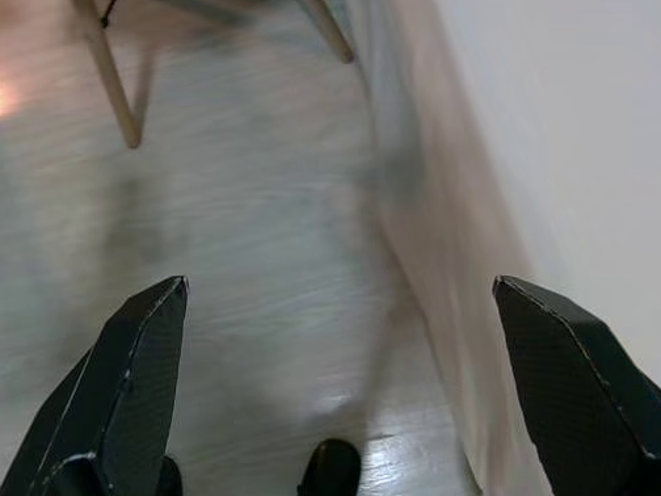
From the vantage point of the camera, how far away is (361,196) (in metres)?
0.80

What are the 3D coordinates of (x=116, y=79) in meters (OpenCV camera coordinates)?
(-0.303, -0.238, 0.724)

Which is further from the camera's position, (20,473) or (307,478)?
(307,478)

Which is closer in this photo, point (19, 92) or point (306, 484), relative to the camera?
point (306, 484)

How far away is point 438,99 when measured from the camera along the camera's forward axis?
33.5 centimetres

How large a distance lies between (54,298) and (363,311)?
0.49 metres

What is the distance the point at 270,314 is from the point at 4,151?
1.787ft

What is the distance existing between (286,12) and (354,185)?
334mm

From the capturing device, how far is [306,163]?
2.686ft

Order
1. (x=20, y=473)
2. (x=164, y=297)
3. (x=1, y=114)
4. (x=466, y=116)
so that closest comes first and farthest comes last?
(x=20, y=473) < (x=164, y=297) < (x=466, y=116) < (x=1, y=114)

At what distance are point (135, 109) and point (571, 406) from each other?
895 mm

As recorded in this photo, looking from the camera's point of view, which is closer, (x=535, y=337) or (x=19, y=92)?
(x=535, y=337)

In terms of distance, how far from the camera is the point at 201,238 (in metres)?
0.82

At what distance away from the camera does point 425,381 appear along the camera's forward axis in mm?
726

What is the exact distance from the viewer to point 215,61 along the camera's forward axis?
87.1 centimetres

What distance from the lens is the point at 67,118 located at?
2.858 feet

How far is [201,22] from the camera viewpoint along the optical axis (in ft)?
2.91

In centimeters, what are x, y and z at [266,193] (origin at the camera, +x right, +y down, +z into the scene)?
(-9.9, -8.4, 81.6)

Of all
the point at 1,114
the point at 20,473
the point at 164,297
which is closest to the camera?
the point at 20,473

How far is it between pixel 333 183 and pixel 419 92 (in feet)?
1.52

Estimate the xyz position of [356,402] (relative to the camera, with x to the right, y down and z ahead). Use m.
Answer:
(0.034, 0.208, 0.734)

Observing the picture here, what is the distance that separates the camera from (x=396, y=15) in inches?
13.97

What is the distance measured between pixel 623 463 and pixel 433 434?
68.2 centimetres
